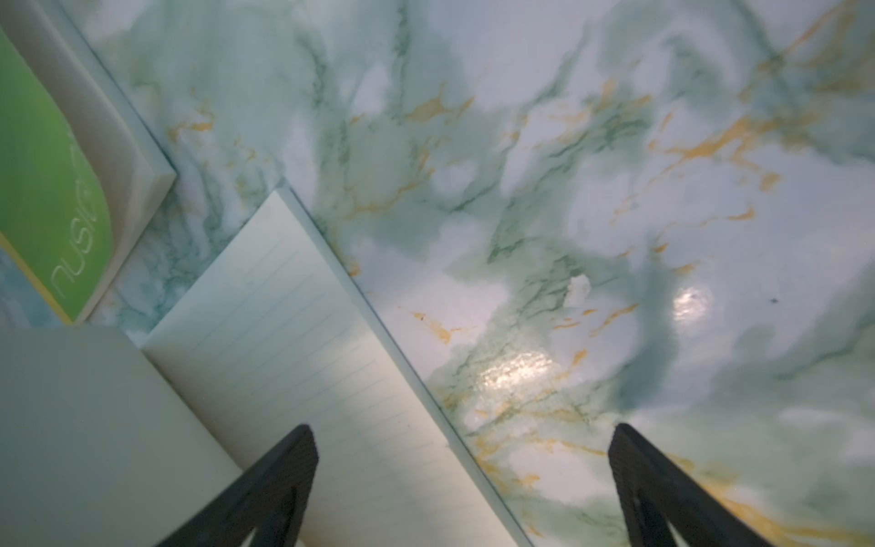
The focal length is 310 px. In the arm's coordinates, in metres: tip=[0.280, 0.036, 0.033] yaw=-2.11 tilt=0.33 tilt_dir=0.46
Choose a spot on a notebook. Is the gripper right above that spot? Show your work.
Notebook: pixel (271, 348)
Spot straight below the gripper: (468, 388)
Error right in the image ≈ -0.095 m
Error up in the image ≈ 0.000 m
Image right, in the arm's axes = (cos(yaw), sin(yaw)) = (cos(-2.11), sin(-2.11)) = (-0.513, -0.858)
Image up, in the arm's axes = (-sin(yaw), cos(yaw)) = (0.858, -0.513)
Move = error right × image right + error up × image up = -0.095 × (-0.513, -0.858) + 0.000 × (0.858, -0.513) = (0.049, 0.082) m
Target = tip + move = (0.280, 0.036) + (0.049, 0.082) = (0.329, 0.118) m
Distance to move = √(0.049² + 0.082²) = 0.096 m
Lined up (within 0.02 m)? 0.096 ≥ 0.02, so no
